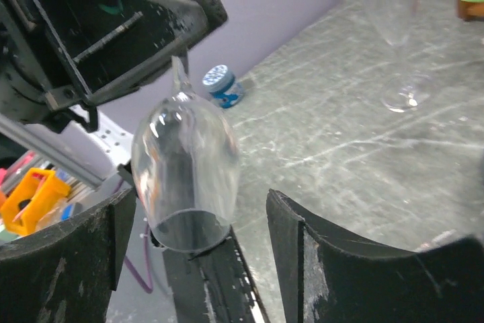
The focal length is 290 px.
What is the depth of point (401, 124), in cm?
38.7
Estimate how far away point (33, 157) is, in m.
1.17
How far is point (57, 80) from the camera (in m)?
0.17
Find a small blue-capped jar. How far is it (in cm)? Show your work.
Location: (225, 90)
Opposite edges: (211, 70), (236, 103)
Apparent size = √((236 - 211)² + (103 - 70)²) = 41 px
True size ≈ 8.8 cm
Distance = focal length × true size / apparent size = 290 × 8.8 / 41 = 62.2 cm
